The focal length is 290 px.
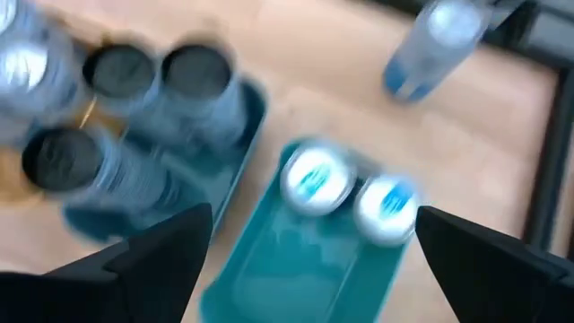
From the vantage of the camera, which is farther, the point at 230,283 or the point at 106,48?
the point at 230,283

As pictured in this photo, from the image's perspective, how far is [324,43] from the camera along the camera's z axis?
15.62 inches

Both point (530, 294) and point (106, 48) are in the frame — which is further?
point (106, 48)

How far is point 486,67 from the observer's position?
1.301 feet

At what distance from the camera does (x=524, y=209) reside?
0.35 meters

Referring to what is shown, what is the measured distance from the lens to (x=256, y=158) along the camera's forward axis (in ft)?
1.17

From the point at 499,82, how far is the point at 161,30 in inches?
18.28

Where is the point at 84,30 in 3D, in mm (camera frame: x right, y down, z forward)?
(-276, -181, 391)

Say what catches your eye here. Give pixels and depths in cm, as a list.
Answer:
- teal tray (268, 268): 32.6 cm

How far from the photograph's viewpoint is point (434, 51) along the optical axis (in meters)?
0.28

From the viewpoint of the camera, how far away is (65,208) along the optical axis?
27.0cm

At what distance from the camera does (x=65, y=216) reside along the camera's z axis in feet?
0.86

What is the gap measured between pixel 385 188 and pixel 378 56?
0.816ft

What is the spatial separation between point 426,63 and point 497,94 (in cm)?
16.6

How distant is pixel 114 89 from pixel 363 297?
0.28m

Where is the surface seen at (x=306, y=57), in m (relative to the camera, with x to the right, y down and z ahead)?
(0.025, -0.142, 0.391)

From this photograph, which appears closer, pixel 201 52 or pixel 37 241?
pixel 201 52

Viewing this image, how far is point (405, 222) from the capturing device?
211 mm
